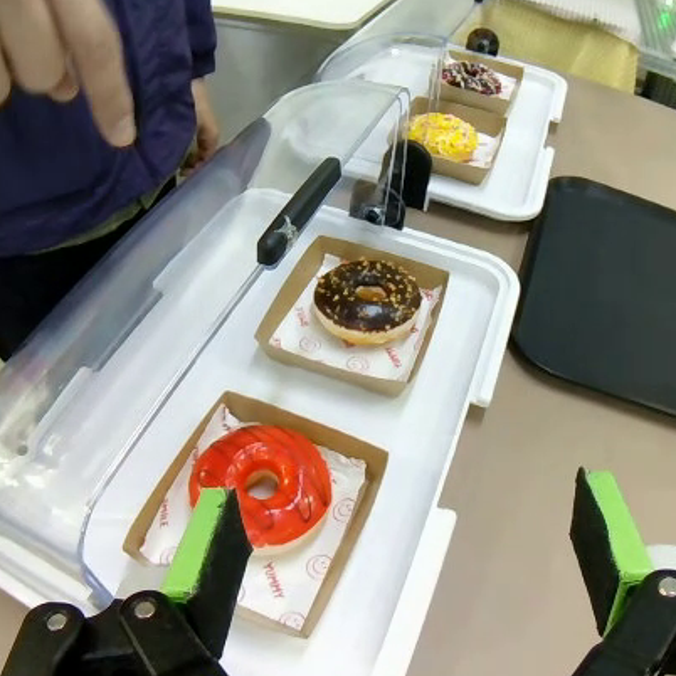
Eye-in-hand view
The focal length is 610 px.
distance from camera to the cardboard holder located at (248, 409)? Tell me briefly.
Its depth is about 44.0 centimetres.
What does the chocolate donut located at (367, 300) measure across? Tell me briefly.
9.1 centimetres, roughly.
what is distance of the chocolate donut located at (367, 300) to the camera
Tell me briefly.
Approximately 52.7 centimetres.
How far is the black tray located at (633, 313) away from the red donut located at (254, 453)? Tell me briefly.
Somewhere around 41.2 centimetres.
